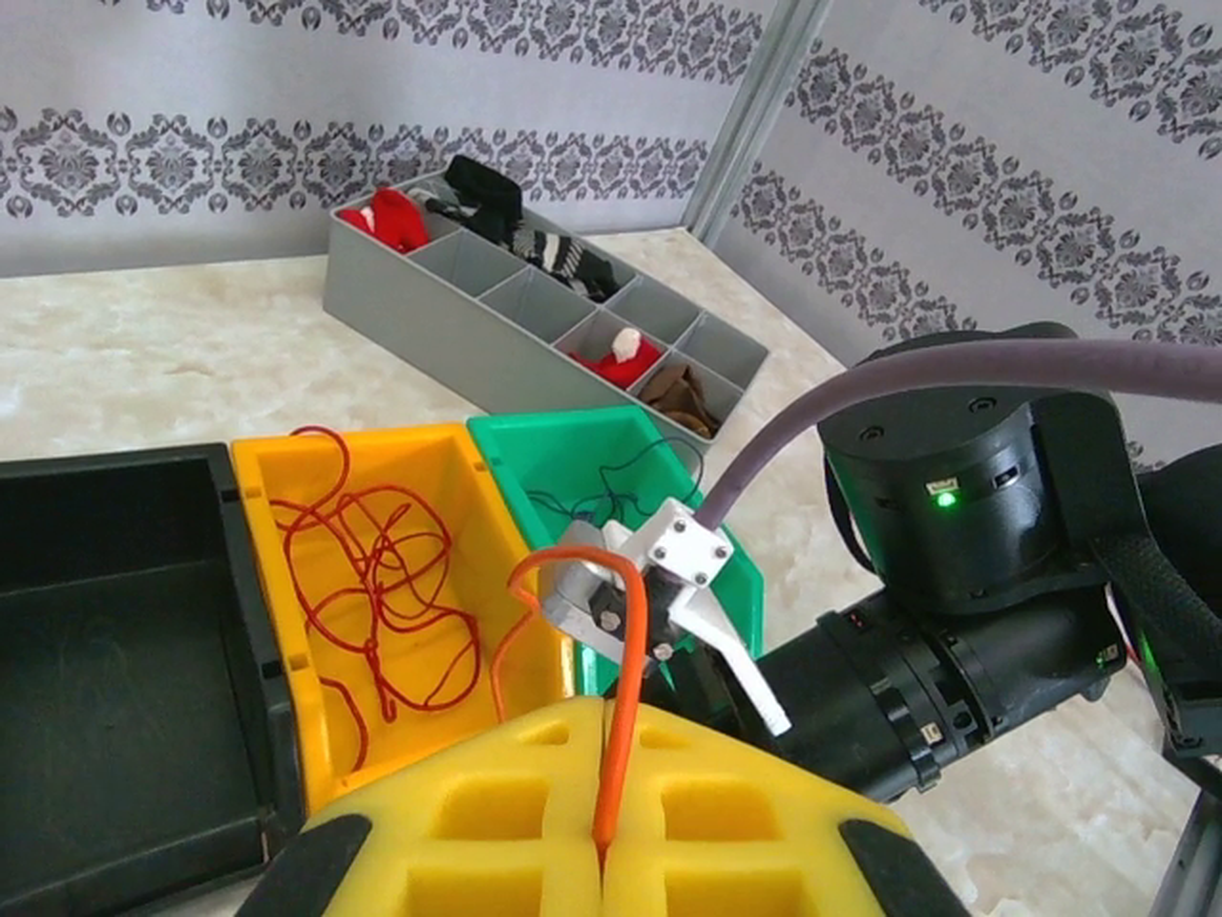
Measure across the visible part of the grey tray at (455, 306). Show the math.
Actual size ~ 33.7 cm
Opposite edges: (325, 290), (762, 363)
Size in pixels = sqrt((762 - 325)**2 + (363 - 290)**2) = 443 px
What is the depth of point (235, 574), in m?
0.30
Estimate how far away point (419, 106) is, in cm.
59.4
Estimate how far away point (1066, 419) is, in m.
0.18
